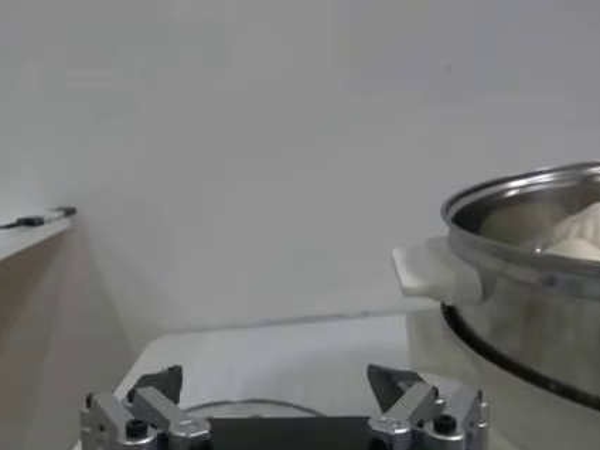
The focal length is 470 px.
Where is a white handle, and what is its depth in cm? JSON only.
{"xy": [437, 278], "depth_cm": 28.3}
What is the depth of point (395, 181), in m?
0.626
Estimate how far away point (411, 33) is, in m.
0.567
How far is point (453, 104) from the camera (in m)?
0.583
